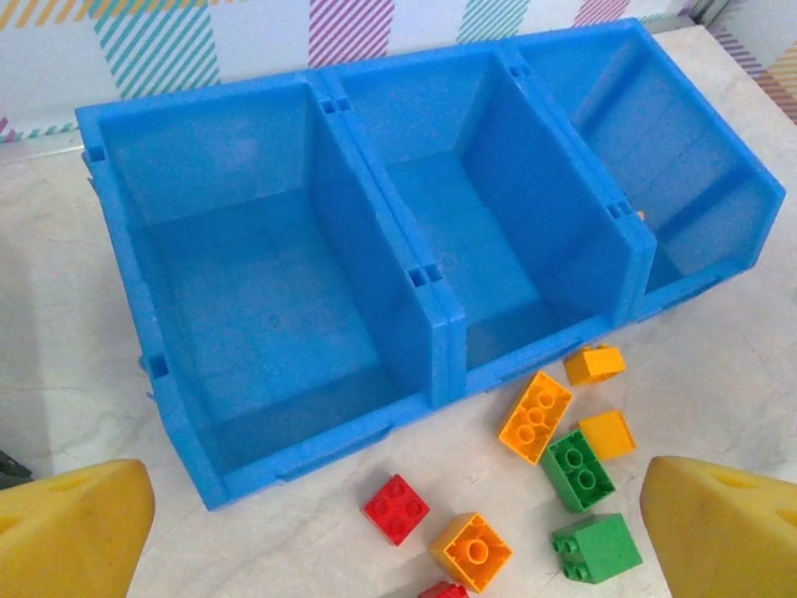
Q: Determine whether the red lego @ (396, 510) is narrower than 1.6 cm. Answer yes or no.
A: No
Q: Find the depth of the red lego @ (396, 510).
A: 31.1 cm
